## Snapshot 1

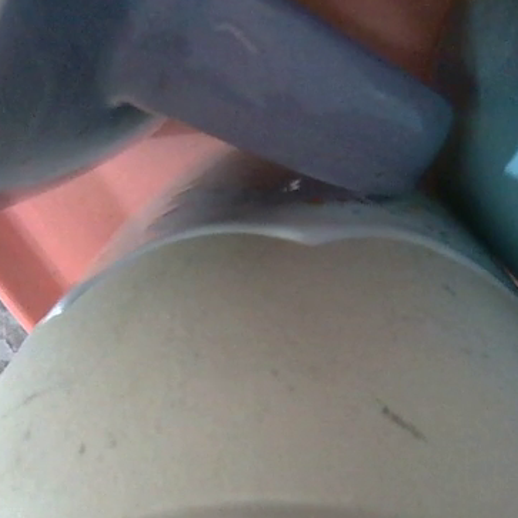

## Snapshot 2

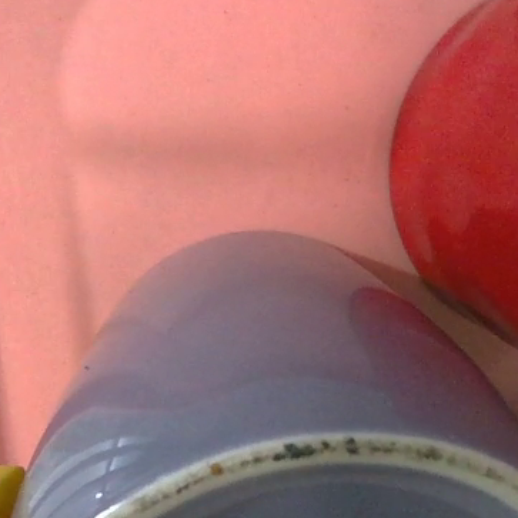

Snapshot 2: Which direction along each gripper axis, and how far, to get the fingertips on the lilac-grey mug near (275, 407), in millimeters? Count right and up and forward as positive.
[-1, 33, -20]
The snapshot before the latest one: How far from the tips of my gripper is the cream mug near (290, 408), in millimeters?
54
